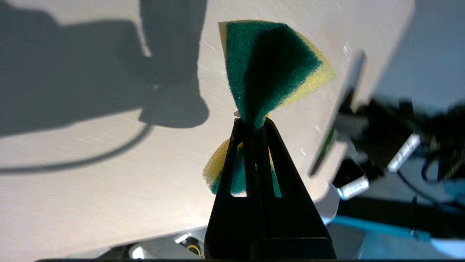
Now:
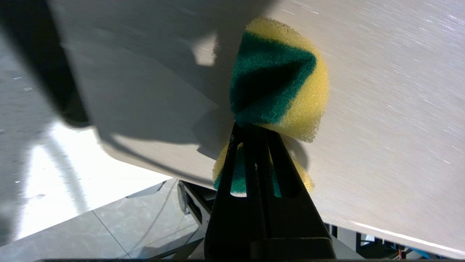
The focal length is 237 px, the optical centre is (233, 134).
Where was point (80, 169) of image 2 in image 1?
out of view
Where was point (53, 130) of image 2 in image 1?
out of view
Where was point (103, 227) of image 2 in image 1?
out of view
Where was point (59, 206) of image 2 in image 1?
out of view
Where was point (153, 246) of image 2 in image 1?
out of view
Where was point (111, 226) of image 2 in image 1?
out of view
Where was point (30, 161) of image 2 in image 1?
out of view
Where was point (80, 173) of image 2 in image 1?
out of view
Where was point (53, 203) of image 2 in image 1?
out of view
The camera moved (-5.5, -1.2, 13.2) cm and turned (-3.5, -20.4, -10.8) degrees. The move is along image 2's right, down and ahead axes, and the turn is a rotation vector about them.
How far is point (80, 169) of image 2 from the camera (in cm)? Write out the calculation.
Same point in image 1: out of view, so can't triangulate
Estimated depth ≈ 24.0 cm
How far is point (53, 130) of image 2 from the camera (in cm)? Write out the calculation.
Same point in image 1: out of view, so can't triangulate
Estimated depth ≈ 21.9 cm
